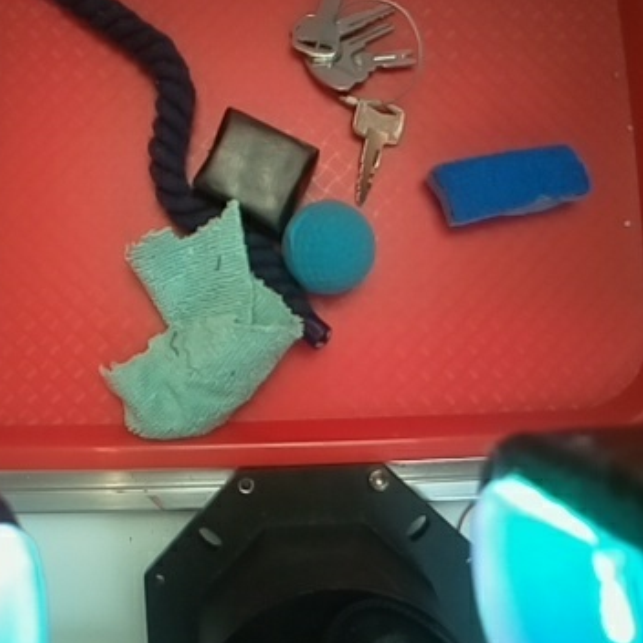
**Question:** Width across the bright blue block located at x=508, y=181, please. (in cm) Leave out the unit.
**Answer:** 3.0

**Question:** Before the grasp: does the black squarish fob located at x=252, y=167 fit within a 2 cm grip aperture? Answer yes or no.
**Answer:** No

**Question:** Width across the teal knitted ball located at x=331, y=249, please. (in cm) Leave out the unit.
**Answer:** 4.0

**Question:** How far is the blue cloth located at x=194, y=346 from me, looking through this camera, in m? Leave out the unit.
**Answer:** 0.261

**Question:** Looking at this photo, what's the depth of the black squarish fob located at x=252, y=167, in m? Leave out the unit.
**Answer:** 0.267

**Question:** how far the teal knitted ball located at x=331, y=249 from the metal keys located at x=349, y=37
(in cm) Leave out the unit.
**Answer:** 11.6

